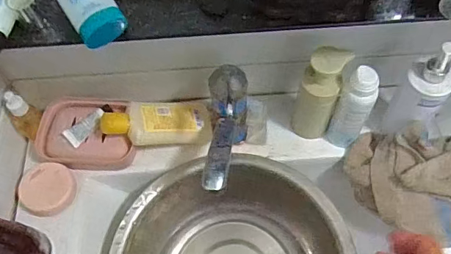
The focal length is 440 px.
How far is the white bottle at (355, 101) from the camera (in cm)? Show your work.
Edge pixels: (371, 67), (337, 146)
Actual span: about 11.2 cm
Span in pixels = sqrt((371 - 337)^2 + (146 - 67)^2) = 86 px
Depth = focal length * actual span / span in pixels = 440 * 11.2 / 86 = 57.3 cm
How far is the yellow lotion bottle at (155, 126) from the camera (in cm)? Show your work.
Edge pixels: (99, 124), (210, 123)
Actual span: about 15.3 cm
Span in pixels = sqrt((210 - 99)^2 + (124 - 123)^2) = 111 px
Depth = focal length * actual span / span in pixels = 440 * 15.3 / 111 = 60.6 cm
